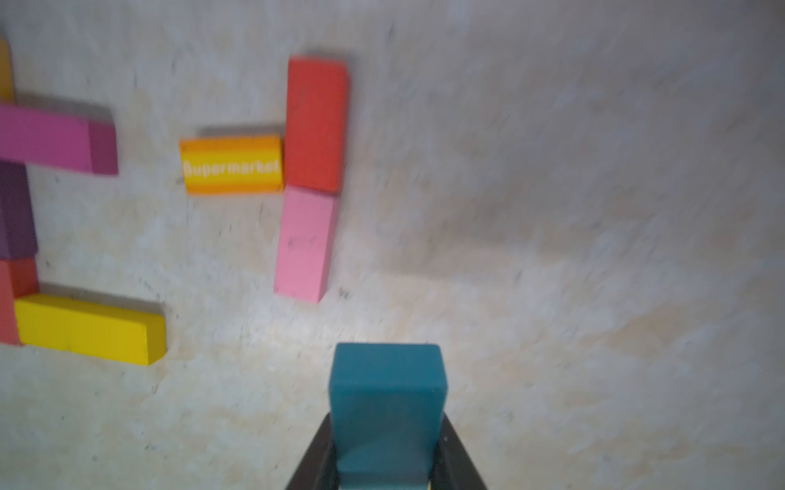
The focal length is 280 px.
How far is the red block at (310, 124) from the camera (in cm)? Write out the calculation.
True size: about 3.1 cm
Edges: (285, 123), (345, 127)
Size in the image = sqrt((345 - 285)^2 + (127 - 123)^2) = 60 px
Depth = focal length * true size / size in the image = 280 * 3.1 / 60 = 14.5 cm
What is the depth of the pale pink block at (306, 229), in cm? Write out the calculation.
True size: about 5.9 cm
Edges: (296, 298), (312, 190)
Size in the image = sqrt((312 - 296)^2 + (298 - 190)^2) = 109 px
Depth = focal length * true size / size in the image = 280 * 5.9 / 109 = 15.2 cm
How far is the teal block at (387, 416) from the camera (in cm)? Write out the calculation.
True size: about 2.9 cm
Edges: (331, 416), (441, 417)
Size in the image = sqrt((441 - 331)^2 + (417 - 416)^2) = 110 px
Depth = focal length * true size / size in the image = 280 * 2.9 / 110 = 7.4 cm
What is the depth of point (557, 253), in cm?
16.2
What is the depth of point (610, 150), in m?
0.148
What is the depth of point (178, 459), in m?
0.213
